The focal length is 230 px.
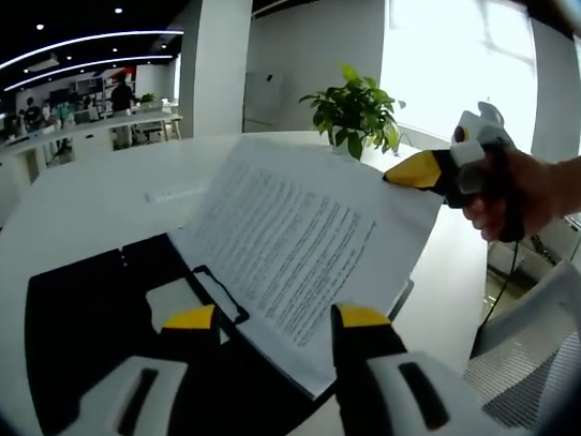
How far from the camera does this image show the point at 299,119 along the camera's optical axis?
296.8 cm

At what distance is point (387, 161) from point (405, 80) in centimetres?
171.6

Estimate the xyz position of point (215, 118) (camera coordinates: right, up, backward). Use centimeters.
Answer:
(-95.1, 128.1, -259.3)

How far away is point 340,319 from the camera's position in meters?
0.094

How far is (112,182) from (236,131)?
271.2 cm

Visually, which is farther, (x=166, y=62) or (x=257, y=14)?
(x=166, y=62)

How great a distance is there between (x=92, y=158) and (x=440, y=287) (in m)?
1.142

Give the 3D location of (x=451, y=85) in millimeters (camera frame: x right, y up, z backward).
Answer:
(1677, 1294, -1550)

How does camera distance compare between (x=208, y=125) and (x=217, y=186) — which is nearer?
(x=217, y=186)

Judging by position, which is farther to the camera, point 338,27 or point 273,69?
point 273,69

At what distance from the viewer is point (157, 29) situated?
2936mm

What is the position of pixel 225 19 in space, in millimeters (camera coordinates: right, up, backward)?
(-764, 2457, -1907)

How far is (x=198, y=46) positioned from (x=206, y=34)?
19.1 centimetres

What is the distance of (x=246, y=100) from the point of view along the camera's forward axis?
329.4 cm

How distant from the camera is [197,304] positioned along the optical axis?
0.734 ft

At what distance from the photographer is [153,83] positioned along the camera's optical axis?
4964 millimetres

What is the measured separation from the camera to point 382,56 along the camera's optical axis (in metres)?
1.926

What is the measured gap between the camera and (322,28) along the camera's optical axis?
7.330 feet

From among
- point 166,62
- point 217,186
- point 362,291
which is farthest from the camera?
point 166,62

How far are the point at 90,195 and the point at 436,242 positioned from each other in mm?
792

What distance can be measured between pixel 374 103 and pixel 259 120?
10.074 ft

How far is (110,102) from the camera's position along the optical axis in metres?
2.955

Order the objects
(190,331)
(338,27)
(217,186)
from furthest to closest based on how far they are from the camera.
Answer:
1. (338,27)
2. (217,186)
3. (190,331)
